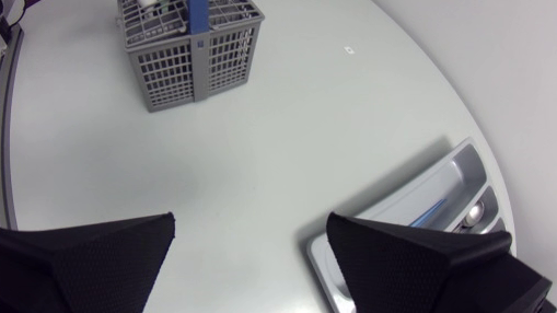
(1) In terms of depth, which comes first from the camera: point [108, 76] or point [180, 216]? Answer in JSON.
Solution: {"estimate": "point [180, 216]"}
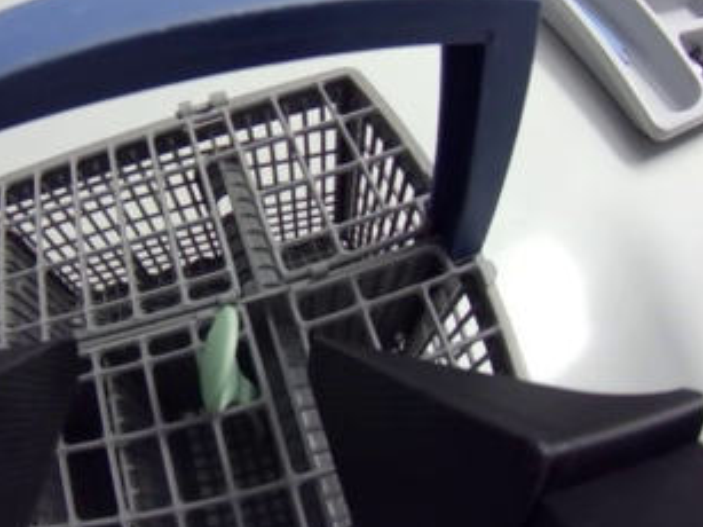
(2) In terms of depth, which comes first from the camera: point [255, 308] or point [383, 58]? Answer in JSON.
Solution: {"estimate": "point [255, 308]"}
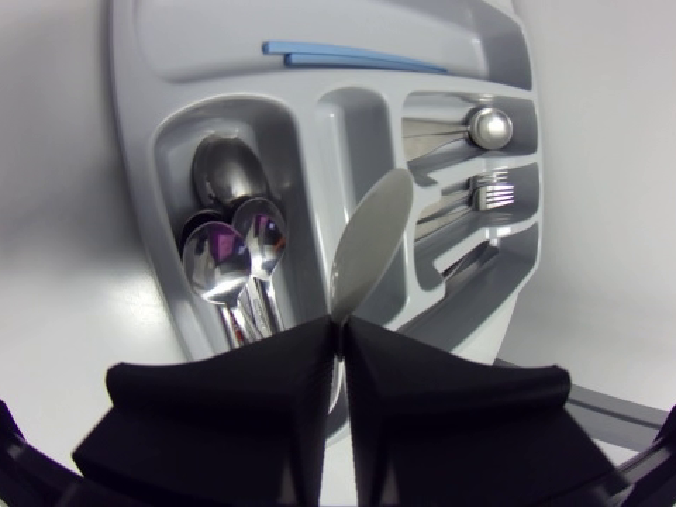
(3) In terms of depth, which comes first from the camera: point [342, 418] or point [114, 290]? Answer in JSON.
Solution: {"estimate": "point [114, 290]"}
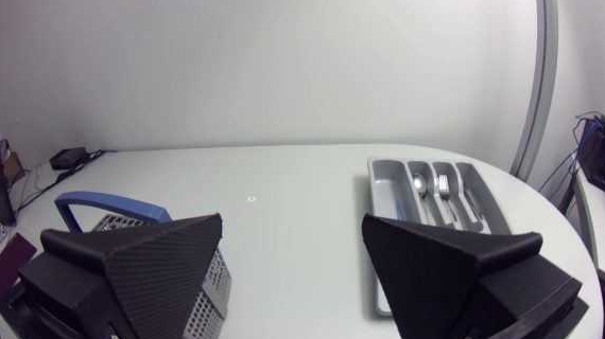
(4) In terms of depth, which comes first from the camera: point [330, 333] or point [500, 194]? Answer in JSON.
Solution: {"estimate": "point [330, 333]"}
